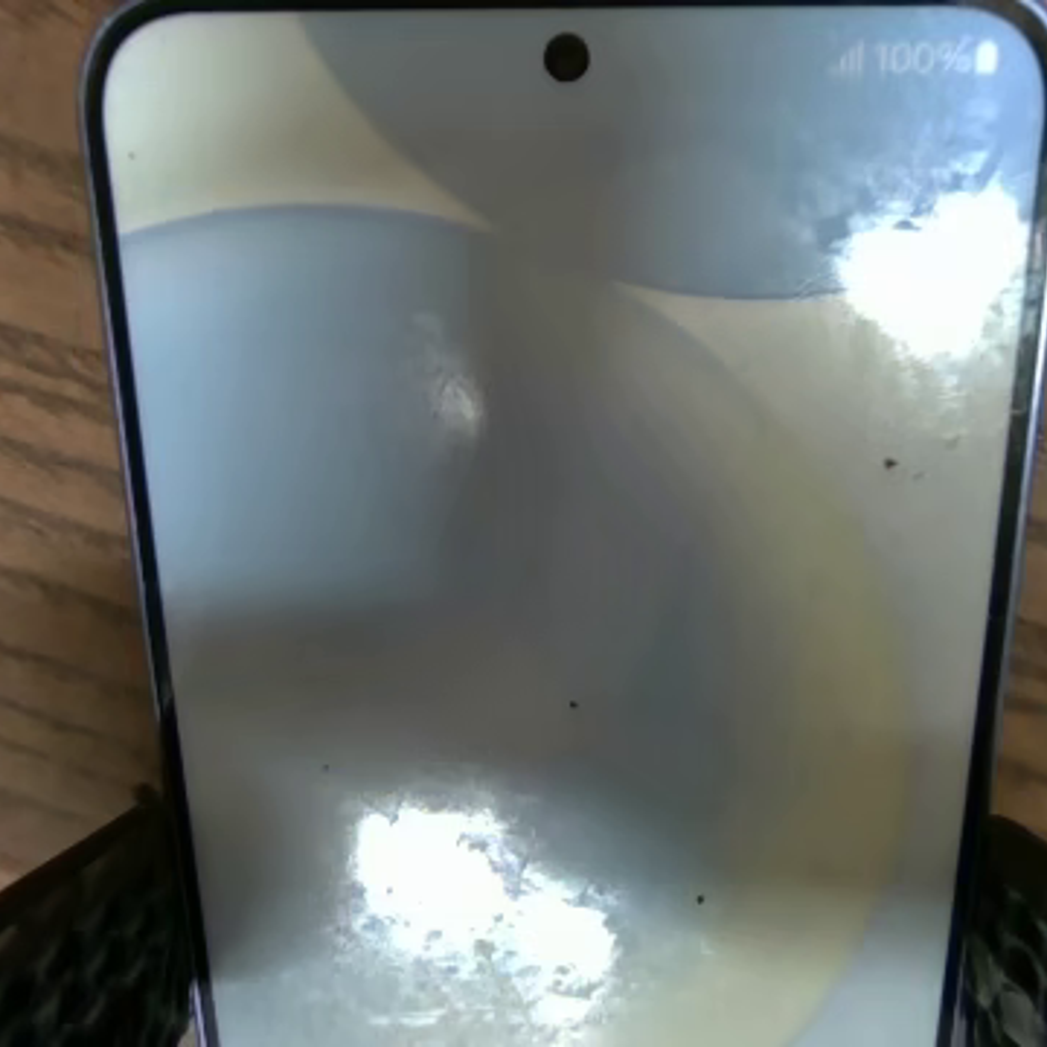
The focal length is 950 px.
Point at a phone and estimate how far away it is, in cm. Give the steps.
Pixel: (574, 274)
Edge pixels: (135, 523), (1019, 523)
Size in pixels = 1019 - 135 = 884 px
Real size ≈ 7.6 cm
Depth = focal length · real size / size in pixels = 950 · 7.6 / 884 = 8.2 cm
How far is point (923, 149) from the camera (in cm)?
7.2
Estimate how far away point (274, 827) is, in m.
0.087
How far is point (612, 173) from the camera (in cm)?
7.3
